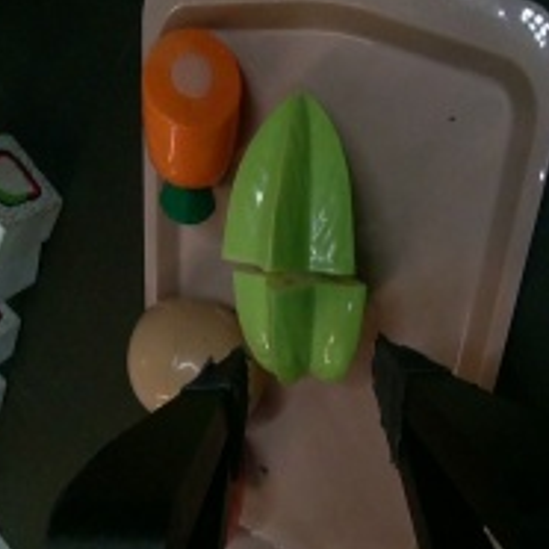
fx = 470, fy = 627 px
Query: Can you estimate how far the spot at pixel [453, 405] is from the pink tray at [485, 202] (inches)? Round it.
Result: 3in
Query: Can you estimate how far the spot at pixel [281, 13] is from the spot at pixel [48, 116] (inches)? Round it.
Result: 5in
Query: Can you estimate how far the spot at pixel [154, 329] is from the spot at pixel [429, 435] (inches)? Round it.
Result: 5in
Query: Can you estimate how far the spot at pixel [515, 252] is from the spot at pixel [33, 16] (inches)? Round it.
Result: 8in
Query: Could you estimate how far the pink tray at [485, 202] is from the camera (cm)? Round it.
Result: 16cm
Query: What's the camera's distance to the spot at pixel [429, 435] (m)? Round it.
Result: 0.10m
